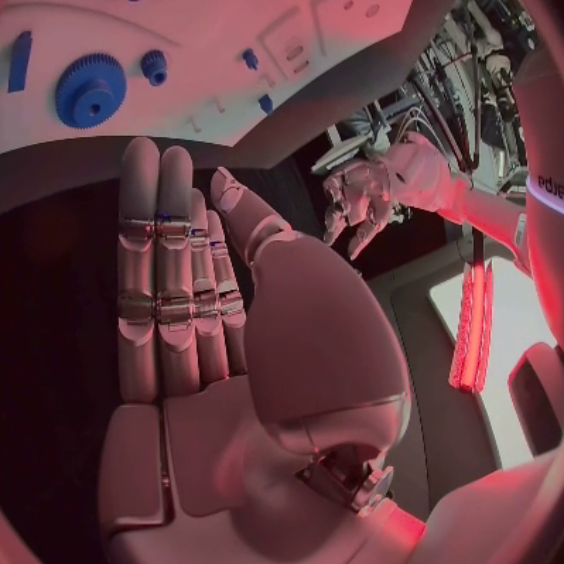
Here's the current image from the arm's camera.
Which would the camera see as farther away: the surface at 375,79 or the surface at 229,60? the surface at 375,79
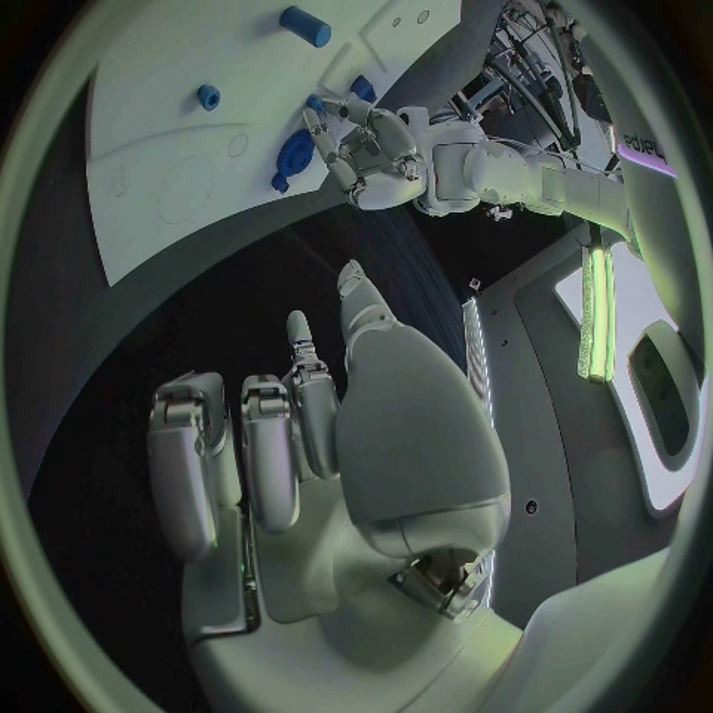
Which would the camera see as farther away: the surface at 519,299 or the surface at 511,385? the surface at 519,299
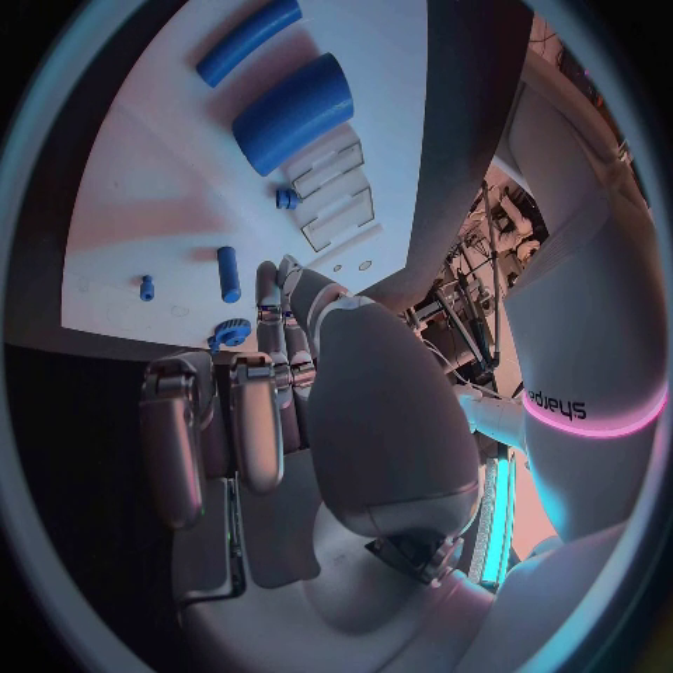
Which would the camera see as farther away: the surface at 218,304 or the small blue peg near 229,275? the surface at 218,304
